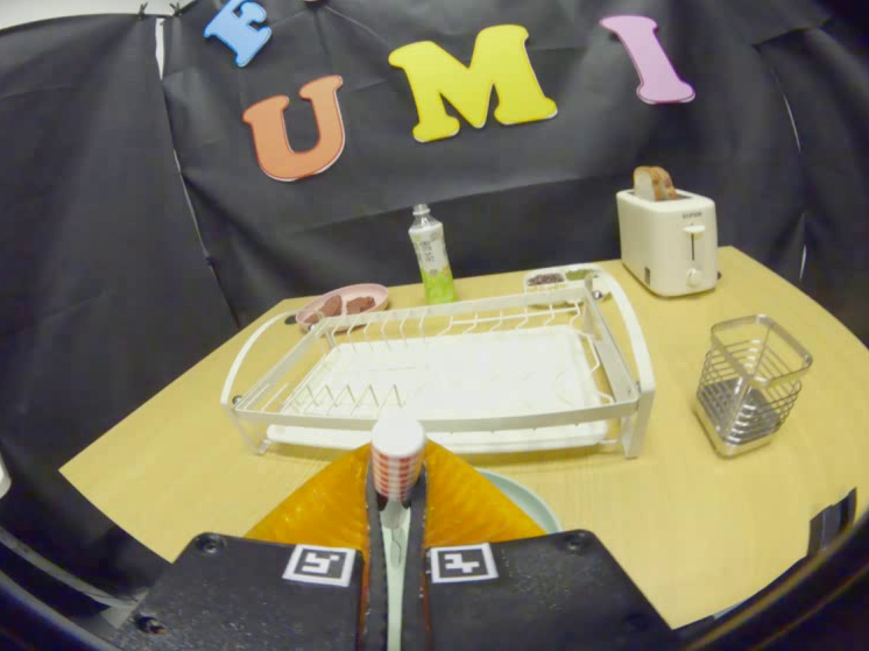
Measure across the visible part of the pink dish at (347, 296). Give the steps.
True span: about 21.1 cm
Opposite edges: (296, 314), (387, 291)
Span in pixels = sqrt((387 - 296)^2 + (314 - 291)^2) = 94 px
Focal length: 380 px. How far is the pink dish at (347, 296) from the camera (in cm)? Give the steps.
Distance from the camera = focal length * true span / span in pixels = 380 * 21.1 / 94 = 85.3 cm
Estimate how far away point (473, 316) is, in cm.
60.9
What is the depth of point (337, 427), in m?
0.325
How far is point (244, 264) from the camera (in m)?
1.124
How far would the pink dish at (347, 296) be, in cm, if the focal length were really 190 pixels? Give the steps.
Distance from the camera = focal length * true span / span in pixels = 190 * 21.1 / 94 = 42.6 cm
